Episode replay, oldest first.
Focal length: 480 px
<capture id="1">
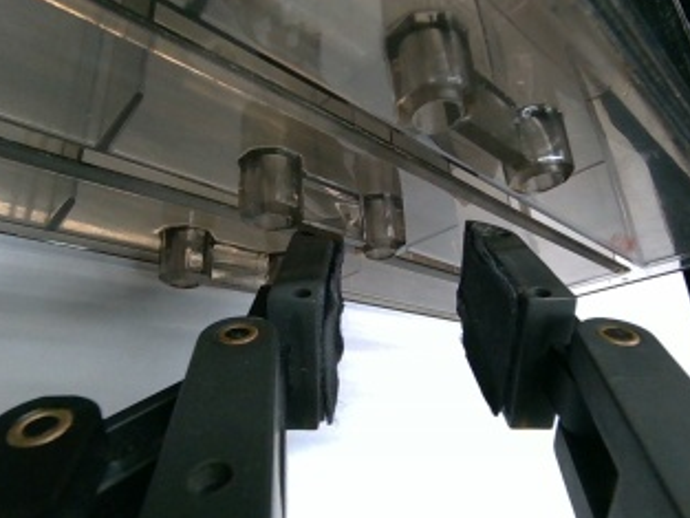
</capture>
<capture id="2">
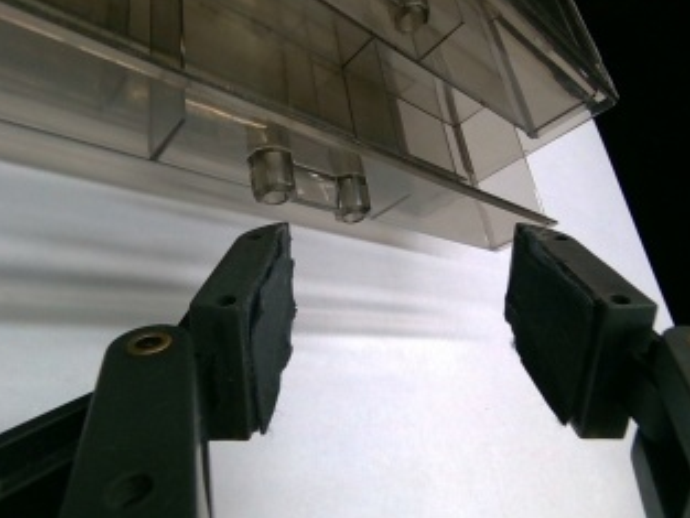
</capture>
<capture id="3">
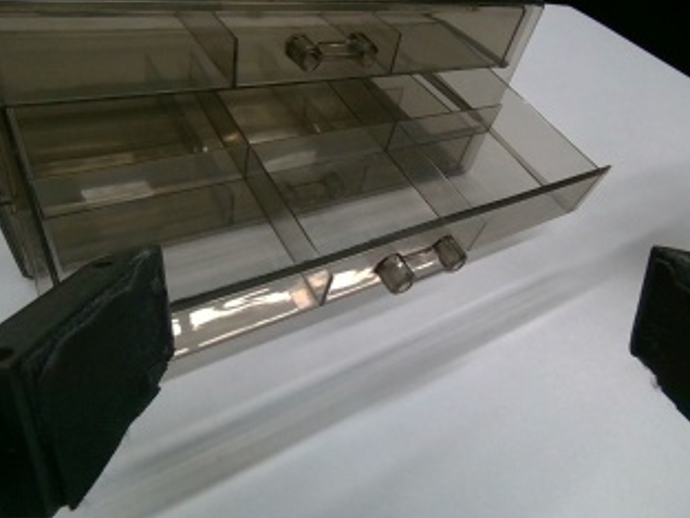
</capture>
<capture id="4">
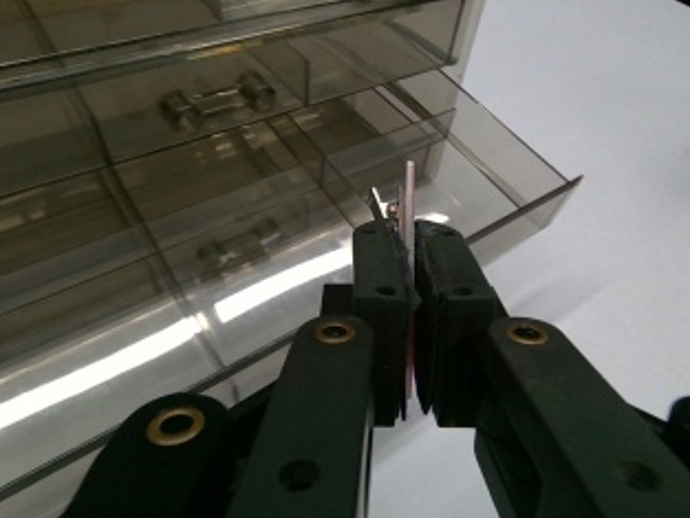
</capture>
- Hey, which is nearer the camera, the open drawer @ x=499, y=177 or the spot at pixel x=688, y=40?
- The open drawer @ x=499, y=177 is the nearer one.
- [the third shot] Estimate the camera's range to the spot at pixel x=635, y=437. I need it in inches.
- Around 7.5 in.
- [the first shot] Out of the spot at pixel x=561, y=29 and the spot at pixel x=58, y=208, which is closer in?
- The spot at pixel x=561, y=29 is closer to the camera.
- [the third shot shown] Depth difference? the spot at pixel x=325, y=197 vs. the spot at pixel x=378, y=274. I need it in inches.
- That's about 2.9 in.
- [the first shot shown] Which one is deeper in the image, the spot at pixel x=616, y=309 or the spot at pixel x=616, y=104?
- My answer is the spot at pixel x=616, y=309.
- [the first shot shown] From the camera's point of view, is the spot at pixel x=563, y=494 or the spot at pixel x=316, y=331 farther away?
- Farther: the spot at pixel x=563, y=494
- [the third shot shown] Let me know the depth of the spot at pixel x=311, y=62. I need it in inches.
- 6.8 in or so.
